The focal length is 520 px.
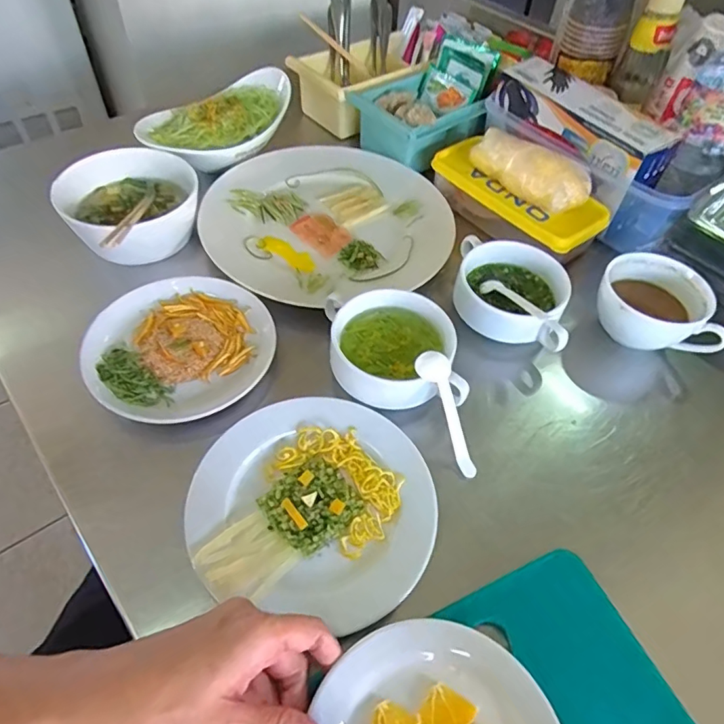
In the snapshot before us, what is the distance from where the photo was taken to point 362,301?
461mm

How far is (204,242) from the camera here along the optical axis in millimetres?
556

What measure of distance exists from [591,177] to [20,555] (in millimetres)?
1345

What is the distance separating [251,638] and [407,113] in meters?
0.578

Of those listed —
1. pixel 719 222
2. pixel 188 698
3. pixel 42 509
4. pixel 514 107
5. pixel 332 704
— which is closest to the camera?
pixel 188 698

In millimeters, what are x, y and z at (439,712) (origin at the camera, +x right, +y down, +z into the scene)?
(44, 198, 297)

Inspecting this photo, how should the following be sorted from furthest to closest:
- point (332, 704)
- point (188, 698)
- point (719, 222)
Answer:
point (719, 222) > point (332, 704) > point (188, 698)

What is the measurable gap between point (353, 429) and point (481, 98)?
48.7 cm

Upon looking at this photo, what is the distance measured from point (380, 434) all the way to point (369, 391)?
0.116ft

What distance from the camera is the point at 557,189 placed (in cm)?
52.7

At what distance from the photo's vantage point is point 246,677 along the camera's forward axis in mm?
266

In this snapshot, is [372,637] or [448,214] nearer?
[372,637]

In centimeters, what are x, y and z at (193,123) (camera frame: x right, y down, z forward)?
(-19.7, -27.8, 60.3)

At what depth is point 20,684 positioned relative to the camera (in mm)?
254

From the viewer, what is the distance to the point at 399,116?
0.634 m

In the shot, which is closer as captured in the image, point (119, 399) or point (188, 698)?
point (188, 698)

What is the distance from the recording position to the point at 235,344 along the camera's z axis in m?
0.467

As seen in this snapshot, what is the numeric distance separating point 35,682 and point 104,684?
0.035 metres

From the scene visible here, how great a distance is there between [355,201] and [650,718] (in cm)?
52.3

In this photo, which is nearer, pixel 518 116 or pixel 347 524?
pixel 347 524

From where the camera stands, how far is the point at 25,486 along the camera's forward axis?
1242mm

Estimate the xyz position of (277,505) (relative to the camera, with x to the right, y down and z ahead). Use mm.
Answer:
(-61, 103, 377)

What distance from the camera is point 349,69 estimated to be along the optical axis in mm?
741
